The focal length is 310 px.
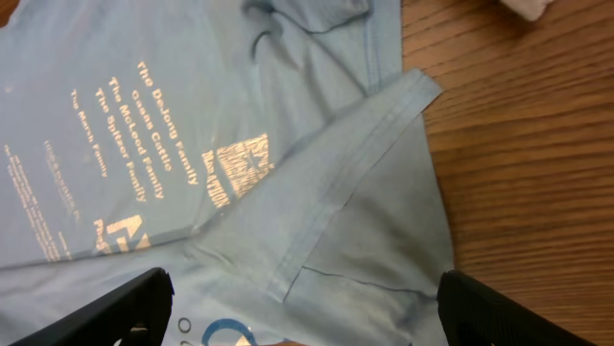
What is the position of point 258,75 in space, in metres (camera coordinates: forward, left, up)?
(0.234, 0.034, 0.072)

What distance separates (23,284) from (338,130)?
0.420m

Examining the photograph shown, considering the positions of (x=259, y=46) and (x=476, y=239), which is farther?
(x=259, y=46)

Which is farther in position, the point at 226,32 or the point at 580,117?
the point at 226,32

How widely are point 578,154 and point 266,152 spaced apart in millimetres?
199

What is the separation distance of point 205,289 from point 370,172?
0.184 metres

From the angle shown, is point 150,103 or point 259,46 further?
point 150,103

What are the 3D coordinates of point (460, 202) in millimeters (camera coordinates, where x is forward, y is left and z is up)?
(203, -103, -20)

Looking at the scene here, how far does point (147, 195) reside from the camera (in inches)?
11.26

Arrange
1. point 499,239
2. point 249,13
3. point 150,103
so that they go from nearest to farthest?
point 499,239, point 249,13, point 150,103

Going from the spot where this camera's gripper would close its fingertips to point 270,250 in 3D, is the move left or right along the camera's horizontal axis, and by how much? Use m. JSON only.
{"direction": "left", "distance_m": 0.028}

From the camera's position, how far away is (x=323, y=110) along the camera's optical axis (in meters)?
0.222

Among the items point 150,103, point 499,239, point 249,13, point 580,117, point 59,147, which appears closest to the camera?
point 580,117

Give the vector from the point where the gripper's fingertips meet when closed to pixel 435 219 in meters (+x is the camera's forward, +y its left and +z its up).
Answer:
(0.116, -0.089, 0.002)

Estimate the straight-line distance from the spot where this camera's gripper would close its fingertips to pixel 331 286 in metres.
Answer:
0.159

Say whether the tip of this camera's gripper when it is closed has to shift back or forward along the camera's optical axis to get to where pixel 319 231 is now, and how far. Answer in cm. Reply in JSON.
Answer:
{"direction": "forward", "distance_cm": 14.3}

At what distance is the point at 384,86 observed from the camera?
0.679ft

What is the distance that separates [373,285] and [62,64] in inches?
13.55

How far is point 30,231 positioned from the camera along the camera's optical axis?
0.348 metres

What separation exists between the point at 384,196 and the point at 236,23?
168mm

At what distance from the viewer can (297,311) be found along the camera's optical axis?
0.839 feet

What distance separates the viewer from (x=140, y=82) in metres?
0.268

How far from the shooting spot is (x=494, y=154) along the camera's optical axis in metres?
0.193

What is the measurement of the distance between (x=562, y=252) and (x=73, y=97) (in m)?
0.413

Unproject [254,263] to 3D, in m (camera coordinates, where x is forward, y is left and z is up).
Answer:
(0.261, 0.042, -0.077)

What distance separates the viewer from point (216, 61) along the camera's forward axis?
243 mm

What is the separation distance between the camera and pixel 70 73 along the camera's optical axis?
0.292 meters
